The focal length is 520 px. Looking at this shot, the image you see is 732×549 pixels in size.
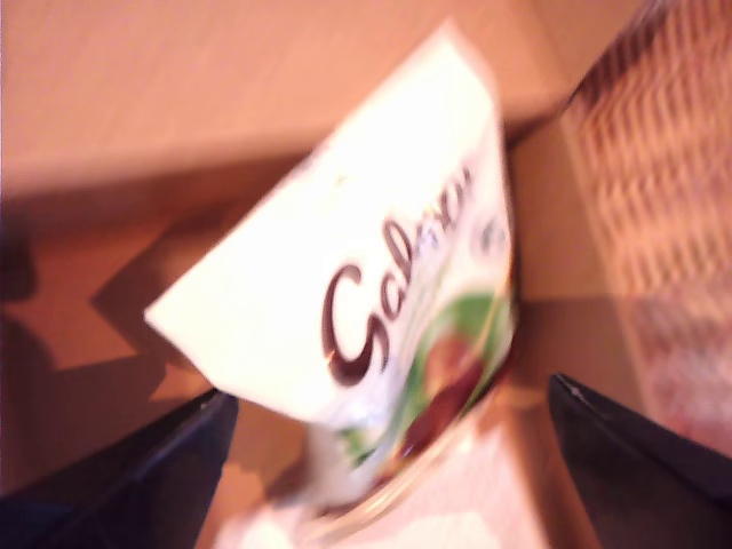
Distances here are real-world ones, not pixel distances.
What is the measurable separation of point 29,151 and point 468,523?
20.4 centimetres

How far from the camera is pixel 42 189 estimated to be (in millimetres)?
134

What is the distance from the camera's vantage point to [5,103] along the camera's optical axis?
0.12 metres

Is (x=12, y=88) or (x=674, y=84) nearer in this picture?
(x=12, y=88)

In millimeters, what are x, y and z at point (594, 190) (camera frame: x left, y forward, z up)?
(-80, 189, 33)

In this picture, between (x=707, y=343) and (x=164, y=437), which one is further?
(x=707, y=343)

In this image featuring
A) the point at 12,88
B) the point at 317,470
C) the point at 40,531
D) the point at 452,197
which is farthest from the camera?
the point at 317,470

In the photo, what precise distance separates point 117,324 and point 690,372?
8.11 inches

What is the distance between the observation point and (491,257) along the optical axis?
183 millimetres

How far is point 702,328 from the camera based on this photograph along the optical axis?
0.18 metres

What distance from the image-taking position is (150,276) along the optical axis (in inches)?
7.38

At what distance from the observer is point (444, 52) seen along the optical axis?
16.8 cm

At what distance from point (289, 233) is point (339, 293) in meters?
0.02

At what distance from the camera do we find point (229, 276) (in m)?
0.13

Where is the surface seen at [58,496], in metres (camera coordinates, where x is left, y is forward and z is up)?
(0.047, 0.077, -0.032)

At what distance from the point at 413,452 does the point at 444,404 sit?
0.02 metres

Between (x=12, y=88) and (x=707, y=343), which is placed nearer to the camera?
(x=12, y=88)

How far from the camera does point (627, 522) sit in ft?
0.32

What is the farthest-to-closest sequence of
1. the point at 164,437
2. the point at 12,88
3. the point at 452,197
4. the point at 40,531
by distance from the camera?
1. the point at 452,197
2. the point at 12,88
3. the point at 164,437
4. the point at 40,531

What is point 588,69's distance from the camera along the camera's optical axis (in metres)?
0.18

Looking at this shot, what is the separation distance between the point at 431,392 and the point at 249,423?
6.9 cm

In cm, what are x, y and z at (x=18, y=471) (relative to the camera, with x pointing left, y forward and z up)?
(11.3, 16.5, -6.1)

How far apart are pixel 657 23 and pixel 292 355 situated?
155 mm
